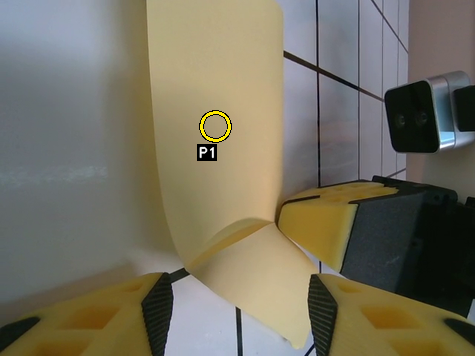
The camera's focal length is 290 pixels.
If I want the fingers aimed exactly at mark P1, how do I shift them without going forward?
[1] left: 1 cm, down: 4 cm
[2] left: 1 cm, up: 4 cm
2
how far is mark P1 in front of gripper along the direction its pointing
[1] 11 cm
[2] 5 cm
2
